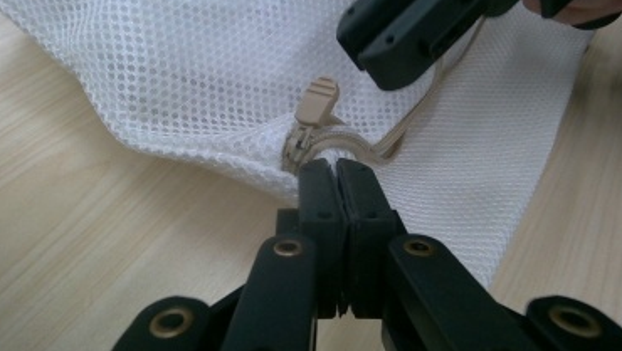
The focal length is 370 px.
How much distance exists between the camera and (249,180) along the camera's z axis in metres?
0.145

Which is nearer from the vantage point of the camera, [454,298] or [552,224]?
[454,298]

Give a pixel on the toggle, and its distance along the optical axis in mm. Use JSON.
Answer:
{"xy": [315, 103], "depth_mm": 137}

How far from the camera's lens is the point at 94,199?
0.546 ft

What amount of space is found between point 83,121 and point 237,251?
0.111 m

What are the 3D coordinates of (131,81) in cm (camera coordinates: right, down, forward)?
(-7.8, -4.1, 15.5)

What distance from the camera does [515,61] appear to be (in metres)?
0.242

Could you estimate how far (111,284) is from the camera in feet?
0.488

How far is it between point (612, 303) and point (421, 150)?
10.8cm

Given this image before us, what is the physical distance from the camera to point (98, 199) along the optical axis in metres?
0.167

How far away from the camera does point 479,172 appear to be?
197 mm

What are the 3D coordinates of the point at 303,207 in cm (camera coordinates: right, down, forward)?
(-0.2, 0.7, 8.5)

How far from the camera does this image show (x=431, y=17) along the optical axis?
11.9cm

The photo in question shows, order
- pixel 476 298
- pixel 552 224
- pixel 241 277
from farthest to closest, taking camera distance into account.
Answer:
pixel 552 224 > pixel 241 277 > pixel 476 298

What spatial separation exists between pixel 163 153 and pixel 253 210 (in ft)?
0.159

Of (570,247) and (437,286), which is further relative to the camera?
(570,247)

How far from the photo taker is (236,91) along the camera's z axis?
175 millimetres

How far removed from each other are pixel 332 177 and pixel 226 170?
61mm
